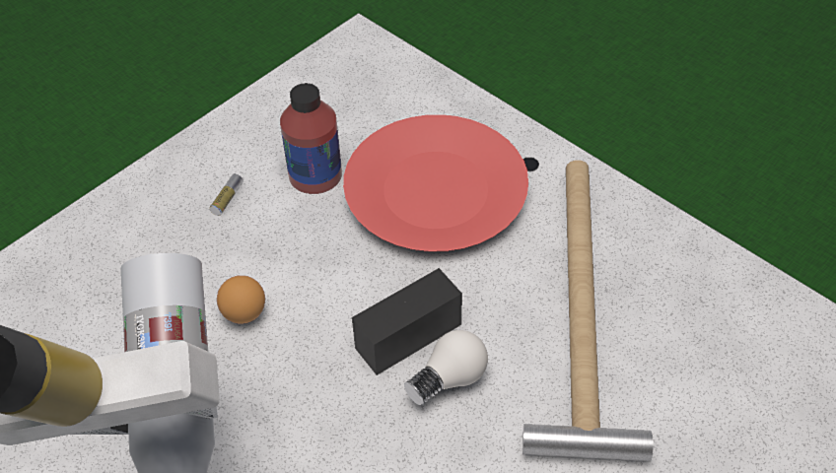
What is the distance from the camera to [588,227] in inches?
42.11

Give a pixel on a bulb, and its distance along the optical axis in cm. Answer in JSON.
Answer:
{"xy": [450, 366], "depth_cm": 94.6}

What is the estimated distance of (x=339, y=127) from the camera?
119.9 centimetres

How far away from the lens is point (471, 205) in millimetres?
1116

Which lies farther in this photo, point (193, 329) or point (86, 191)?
point (86, 191)

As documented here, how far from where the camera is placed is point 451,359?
947mm

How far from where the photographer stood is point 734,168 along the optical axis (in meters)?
2.031

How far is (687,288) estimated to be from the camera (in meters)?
1.048

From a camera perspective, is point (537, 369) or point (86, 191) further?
point (86, 191)

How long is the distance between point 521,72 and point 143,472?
1.607 metres

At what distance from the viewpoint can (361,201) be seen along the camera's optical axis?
1.108 meters

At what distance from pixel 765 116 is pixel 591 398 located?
4.423 feet

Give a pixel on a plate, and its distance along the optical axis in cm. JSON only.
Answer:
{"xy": [436, 182], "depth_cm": 113.7}

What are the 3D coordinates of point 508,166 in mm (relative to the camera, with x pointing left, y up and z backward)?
(-96, 75, -1137)

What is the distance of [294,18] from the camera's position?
2338 mm

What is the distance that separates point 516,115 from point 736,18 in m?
1.294

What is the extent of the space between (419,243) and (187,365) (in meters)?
0.457

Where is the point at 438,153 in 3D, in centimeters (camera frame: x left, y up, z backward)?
(-2.2, 9.1, -116.5)
